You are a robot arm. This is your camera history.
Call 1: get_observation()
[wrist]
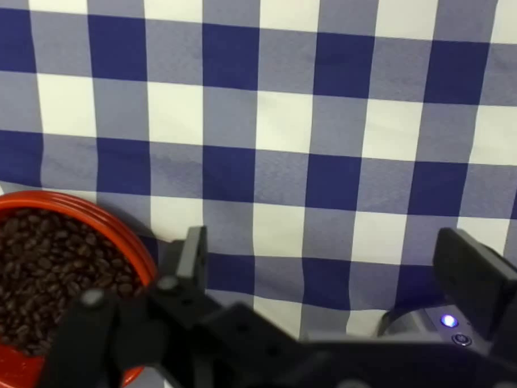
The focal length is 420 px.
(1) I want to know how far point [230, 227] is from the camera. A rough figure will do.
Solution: The depth is 34 centimetres.
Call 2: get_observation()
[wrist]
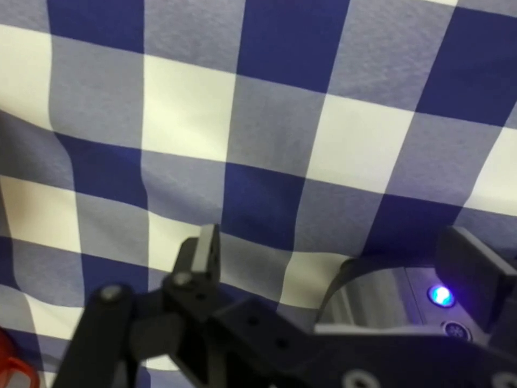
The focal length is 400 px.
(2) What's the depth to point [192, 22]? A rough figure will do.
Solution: It's 17 centimetres away.
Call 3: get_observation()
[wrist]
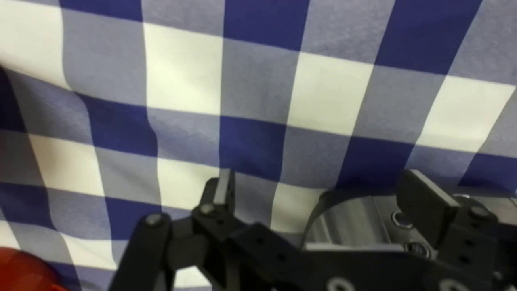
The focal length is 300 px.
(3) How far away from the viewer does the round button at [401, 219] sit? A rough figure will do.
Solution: It's 16 centimetres away.
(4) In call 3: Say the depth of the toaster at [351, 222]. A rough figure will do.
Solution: The depth is 17 centimetres.
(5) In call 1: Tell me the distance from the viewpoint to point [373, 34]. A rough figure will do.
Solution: That's 30 centimetres.
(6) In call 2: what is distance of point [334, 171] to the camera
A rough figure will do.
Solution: 20 centimetres, roughly.
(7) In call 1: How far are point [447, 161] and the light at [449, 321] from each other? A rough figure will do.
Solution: My estimate is 12 centimetres.
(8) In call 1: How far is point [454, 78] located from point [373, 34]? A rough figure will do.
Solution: Close to 7 centimetres.
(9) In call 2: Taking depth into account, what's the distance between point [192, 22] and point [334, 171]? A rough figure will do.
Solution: Around 10 centimetres, point to point.
